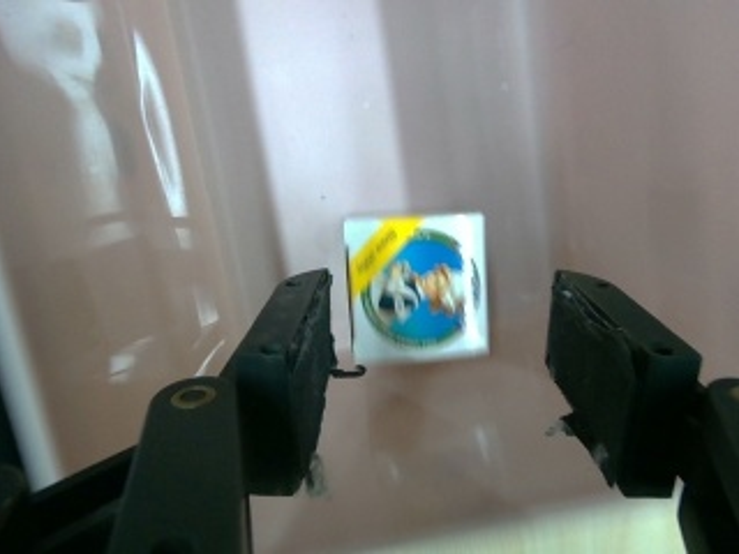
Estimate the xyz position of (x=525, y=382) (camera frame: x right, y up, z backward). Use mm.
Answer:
(74, -50, -233)

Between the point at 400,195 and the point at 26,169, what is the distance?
15.3cm

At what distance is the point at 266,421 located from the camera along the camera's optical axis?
77 mm

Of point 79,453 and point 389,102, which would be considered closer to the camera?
point 389,102

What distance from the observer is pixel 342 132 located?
0.21 metres

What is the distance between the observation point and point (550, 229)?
0.721ft

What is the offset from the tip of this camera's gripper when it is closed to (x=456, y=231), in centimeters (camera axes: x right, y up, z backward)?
(2.3, 2.8, -10.3)

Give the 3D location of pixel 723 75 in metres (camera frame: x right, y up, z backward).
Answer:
(0.154, 0.088, -0.208)

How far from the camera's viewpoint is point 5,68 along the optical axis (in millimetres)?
201

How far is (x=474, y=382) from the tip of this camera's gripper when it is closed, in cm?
13.2

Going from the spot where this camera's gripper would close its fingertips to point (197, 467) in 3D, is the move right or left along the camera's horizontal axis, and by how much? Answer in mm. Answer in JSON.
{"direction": "left", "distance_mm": 34}

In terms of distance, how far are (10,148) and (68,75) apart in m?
0.04

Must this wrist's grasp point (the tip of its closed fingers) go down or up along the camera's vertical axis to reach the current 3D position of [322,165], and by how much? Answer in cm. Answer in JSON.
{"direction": "up", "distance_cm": 5.6}

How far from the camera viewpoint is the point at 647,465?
7.4cm

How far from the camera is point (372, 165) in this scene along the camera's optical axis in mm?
213

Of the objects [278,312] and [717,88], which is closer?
[278,312]

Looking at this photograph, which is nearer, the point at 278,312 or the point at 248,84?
the point at 278,312

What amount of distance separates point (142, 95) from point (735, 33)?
0.25 meters

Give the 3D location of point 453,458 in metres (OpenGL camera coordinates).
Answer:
(0.041, -0.088, -0.240)

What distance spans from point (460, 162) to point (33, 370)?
8.18 inches

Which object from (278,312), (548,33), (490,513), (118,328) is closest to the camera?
(278,312)

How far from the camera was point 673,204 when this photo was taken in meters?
0.22

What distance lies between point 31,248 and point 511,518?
9.94 inches

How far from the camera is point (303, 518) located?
9.58 inches

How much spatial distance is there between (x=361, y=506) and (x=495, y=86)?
0.20 metres

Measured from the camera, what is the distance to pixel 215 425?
64 mm

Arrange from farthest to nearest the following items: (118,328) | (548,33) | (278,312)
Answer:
(118,328), (548,33), (278,312)
